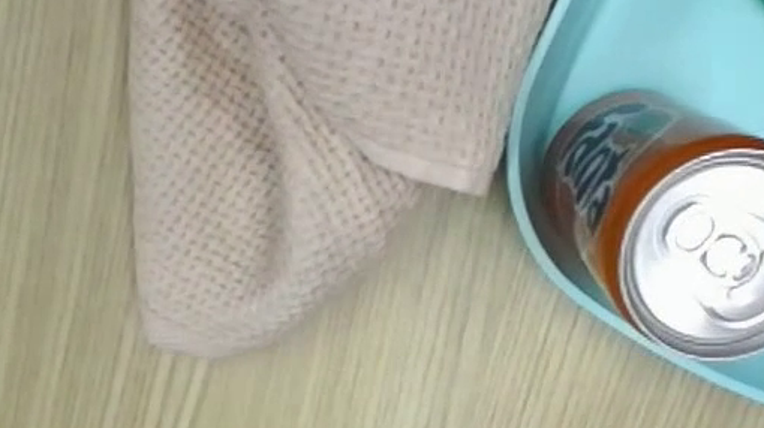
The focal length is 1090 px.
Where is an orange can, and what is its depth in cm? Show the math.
Pixel: (686, 207)
Edges: (639, 329), (727, 124)
Size in pixels = √((727 - 639)² + (329 - 124)²) = 223 px
Actual size ≈ 5.4 cm
Depth = focal length × actual size / size in pixels = 1090 × 5.4 / 223 = 26.4 cm
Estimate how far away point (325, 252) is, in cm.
32.8
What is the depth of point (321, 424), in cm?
39.8
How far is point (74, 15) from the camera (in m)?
0.348
